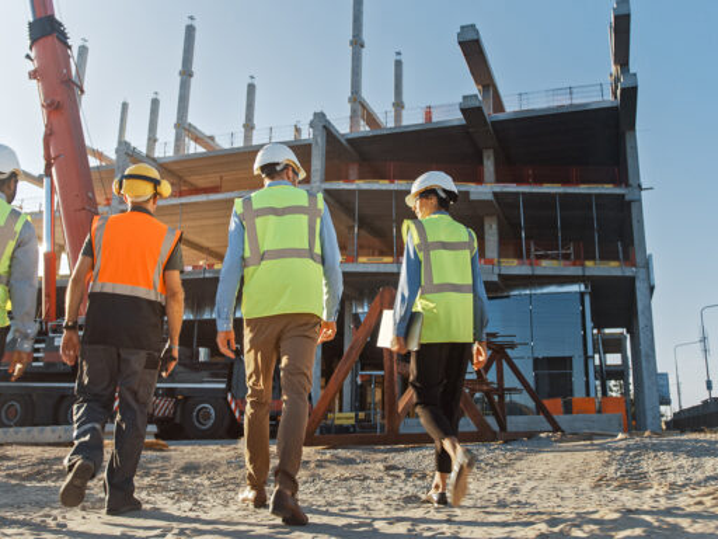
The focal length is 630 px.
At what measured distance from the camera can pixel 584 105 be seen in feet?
73.1

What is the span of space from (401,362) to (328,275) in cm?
135

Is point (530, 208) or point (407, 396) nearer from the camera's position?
point (407, 396)

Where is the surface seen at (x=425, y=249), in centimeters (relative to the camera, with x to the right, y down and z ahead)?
(34, -10, 319)

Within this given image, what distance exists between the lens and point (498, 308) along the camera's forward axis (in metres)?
21.9

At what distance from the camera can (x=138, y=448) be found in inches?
103

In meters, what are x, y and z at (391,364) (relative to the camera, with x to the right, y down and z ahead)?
(0.31, 0.89, 5.95)

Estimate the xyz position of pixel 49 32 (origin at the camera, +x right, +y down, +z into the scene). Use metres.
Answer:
(-5.55, -4.24, 11.38)

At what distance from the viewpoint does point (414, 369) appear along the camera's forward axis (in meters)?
3.10

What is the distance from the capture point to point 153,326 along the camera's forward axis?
2.76 meters

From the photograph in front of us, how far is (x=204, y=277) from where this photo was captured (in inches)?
941

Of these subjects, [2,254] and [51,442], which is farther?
[51,442]

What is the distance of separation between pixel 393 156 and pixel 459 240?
23758mm

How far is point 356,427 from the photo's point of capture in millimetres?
17813

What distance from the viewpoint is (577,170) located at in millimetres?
22545

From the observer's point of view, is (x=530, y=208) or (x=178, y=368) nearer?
(x=178, y=368)

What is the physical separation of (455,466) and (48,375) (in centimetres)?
1209

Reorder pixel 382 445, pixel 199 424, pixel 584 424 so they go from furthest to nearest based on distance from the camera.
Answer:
pixel 584 424, pixel 199 424, pixel 382 445

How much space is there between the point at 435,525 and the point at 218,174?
28305 millimetres

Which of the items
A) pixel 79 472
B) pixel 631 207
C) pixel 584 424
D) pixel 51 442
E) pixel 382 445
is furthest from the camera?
pixel 631 207

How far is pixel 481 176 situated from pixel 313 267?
72.5 feet

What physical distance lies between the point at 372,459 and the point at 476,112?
62.3 feet

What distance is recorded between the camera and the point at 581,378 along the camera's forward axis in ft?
68.1
